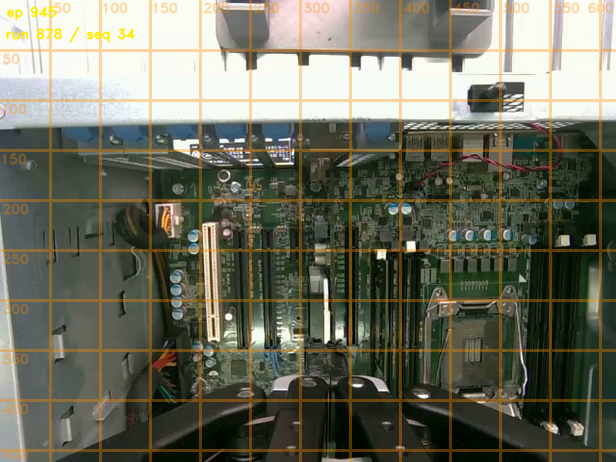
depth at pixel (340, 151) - 17 cm
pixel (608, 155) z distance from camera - 24 cm
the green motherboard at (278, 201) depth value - 28 cm
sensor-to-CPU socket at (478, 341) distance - 29 cm
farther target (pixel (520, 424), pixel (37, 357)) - pixel (37, 357)
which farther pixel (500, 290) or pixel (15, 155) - pixel (500, 290)
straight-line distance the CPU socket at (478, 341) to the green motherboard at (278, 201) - 19 cm
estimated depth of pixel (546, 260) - 29 cm
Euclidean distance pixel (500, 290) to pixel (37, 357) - 29 cm
